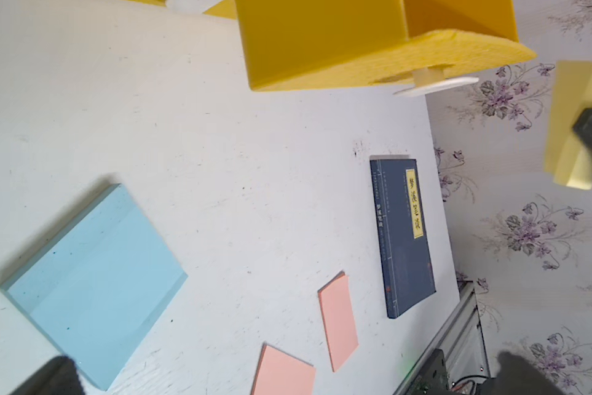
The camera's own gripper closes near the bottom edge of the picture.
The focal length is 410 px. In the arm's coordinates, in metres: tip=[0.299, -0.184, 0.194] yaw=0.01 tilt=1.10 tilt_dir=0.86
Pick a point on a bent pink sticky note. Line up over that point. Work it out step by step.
Bent pink sticky note: pixel (335, 295)
Going straight down, the gripper lands at: (3, 318)
Error right in the image ~ 0.300 m
Error up in the image ~ -0.005 m (as if seen from straight overhead; perspective puts the point's pixel above the landing spot)
Image right, in the arm's axes = (cos(yaw), sin(yaw)) = (cos(0.01), sin(0.01)) = (1.000, 0.010)
Image up, in the arm's axes = (-sin(yaw), cos(yaw)) = (-0.010, 1.000)
Move = error right * image right + error up * image up = 0.300 * (1.000, 0.010) + (-0.005) * (-0.010, 1.000) = (0.300, -0.002) m
Goal = tip + move = (0.299, -0.184) + (0.300, -0.002) = (0.599, -0.186) m
Length of the move = sqrt(0.300**2 + (-0.002)**2) = 0.300 m
Lined up already (within 0.02 m)? 0.300 >= 0.02, so no
